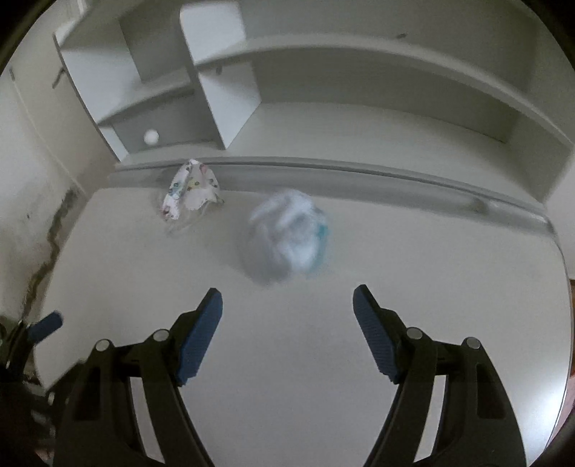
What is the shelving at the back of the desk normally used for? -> It is normally used for storing things such as books and stationery.
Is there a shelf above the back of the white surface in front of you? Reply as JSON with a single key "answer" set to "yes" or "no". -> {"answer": "yes"}
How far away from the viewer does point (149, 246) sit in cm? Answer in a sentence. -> Point (149, 246) sits about 20.1 centimeters away.
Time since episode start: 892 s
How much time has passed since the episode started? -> 892 seconds have passed since the episode started.
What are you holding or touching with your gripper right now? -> Nothing
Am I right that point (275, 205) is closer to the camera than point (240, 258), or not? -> Yes.
